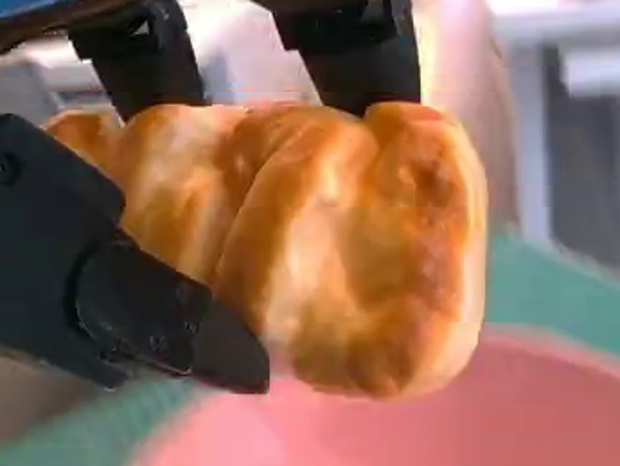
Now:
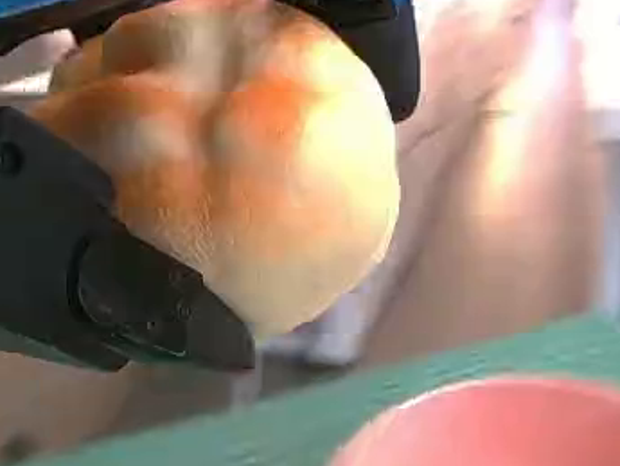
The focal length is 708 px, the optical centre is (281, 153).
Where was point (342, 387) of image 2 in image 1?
hidden
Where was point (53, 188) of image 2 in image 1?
on the gripper
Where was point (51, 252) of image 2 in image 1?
on the gripper
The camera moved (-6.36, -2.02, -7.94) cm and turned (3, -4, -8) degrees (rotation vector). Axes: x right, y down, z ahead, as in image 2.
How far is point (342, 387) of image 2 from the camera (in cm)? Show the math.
Match in image 1: hidden, so can't triangulate
Estimated depth: about 50.8 cm
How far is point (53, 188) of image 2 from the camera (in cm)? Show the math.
Match in image 1: it moves with the camera, so can't triangulate
Estimated depth: about 8.9 cm
